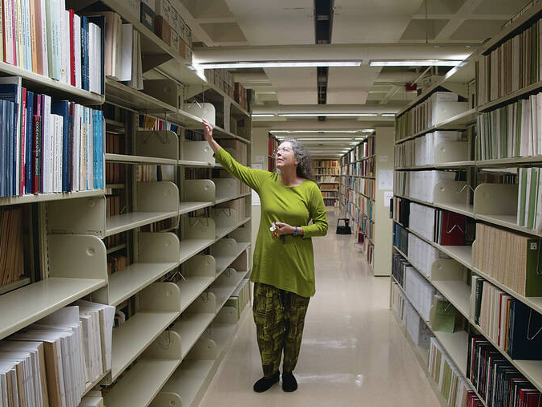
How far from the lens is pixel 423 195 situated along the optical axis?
11.1 ft

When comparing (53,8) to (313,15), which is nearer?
(53,8)

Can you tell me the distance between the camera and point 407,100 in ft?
23.1

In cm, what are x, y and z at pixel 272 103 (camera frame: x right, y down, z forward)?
(2, -178, 759)

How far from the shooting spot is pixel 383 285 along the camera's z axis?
231 inches

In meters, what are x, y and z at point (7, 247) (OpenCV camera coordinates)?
(-0.89, 0.15, 1.43)

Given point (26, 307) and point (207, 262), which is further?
point (207, 262)

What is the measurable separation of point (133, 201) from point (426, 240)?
222cm

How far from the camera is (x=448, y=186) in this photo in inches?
120

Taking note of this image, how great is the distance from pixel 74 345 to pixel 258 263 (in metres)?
1.55

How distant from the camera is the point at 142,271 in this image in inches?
87.3

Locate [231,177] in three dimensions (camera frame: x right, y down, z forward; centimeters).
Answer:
(-37, -24, 396)

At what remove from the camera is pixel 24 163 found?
1.13 metres

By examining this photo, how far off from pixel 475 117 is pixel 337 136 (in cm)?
582

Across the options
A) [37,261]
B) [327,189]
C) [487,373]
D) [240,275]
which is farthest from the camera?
[327,189]

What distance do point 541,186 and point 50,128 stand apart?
1.71 m

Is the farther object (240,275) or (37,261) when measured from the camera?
(240,275)

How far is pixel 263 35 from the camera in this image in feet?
10.2

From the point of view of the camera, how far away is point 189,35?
270cm

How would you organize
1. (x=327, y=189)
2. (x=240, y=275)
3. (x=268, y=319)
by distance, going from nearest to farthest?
1. (x=268, y=319)
2. (x=240, y=275)
3. (x=327, y=189)

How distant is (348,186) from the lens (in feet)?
41.3

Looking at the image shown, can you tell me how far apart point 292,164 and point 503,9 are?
7.12 feet

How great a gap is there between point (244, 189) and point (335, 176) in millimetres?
15739
